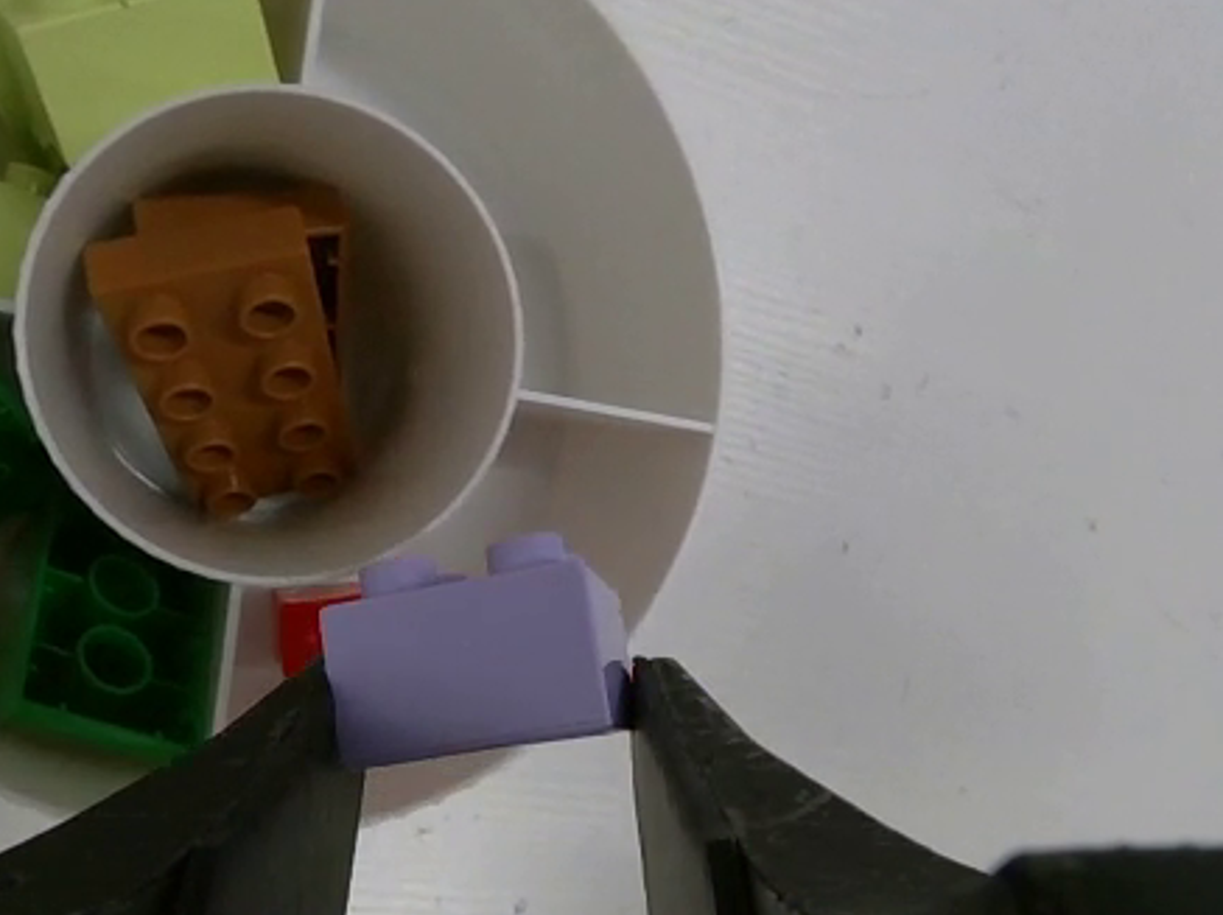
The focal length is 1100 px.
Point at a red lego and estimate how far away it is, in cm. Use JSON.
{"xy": [289, 628], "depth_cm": 23.0}
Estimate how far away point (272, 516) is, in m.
0.200
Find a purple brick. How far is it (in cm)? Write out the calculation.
Pixel: (446, 667)
Edge pixels: (325, 668), (622, 625)
Span in the image = sqrt((622 - 325)^2 + (668 - 625)^2) = 300 px
Actual span ≈ 3.6 cm
Depth = focal length * actual span / span in the image = 1100 * 3.6 / 300 = 13.2 cm
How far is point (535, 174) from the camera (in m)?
0.195
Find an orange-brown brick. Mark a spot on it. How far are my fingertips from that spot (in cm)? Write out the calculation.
Where the fingertips would meet: at (493, 678), depth ≈ 14.9 cm
Orange-brown brick: at (208, 303), depth ≈ 16.1 cm
Ahead = object depth - fingertip depth = 16.1 - 14.9 = 1.2 cm
Right of the fingertips ≈ -4.2 cm
Down from the fingertips ≈ -5.4 cm
Straight-line distance = sqrt(ahead^2 + right^2 + down^2) = sqrt(1.2^2 + (-4.2)^2 + (-5.4)^2) = 6.9 cm
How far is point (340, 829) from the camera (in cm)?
12.7
